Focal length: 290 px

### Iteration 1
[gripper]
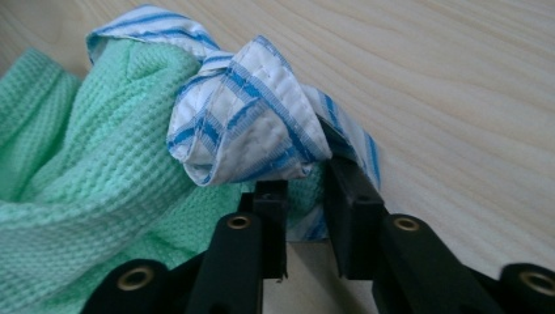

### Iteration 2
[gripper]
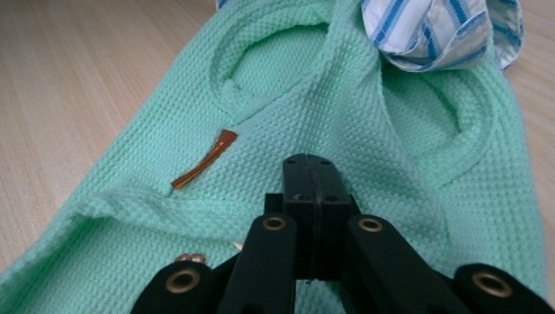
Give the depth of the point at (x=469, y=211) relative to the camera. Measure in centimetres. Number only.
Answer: 8.6
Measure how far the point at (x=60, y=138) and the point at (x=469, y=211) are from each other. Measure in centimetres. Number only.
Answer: 17.2
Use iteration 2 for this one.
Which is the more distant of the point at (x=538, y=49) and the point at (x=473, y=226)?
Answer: point at (x=538, y=49)
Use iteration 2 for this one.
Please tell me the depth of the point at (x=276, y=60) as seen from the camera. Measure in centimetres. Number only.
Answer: 14.8
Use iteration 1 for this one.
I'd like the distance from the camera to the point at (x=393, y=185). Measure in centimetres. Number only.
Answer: 11.5
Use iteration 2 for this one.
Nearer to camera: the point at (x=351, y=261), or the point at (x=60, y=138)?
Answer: point at (x=351, y=261)
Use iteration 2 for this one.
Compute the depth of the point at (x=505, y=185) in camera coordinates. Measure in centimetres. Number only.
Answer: 8.6
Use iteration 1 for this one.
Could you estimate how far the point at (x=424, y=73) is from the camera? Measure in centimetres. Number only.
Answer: 13.8
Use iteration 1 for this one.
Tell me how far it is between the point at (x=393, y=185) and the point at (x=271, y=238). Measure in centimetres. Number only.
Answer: 6.3
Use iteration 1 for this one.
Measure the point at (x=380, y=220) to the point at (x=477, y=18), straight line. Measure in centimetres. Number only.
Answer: 14.6
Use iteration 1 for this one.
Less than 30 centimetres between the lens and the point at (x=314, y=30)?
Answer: yep
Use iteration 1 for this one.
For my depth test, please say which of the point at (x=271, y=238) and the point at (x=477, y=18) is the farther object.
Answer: point at (x=477, y=18)
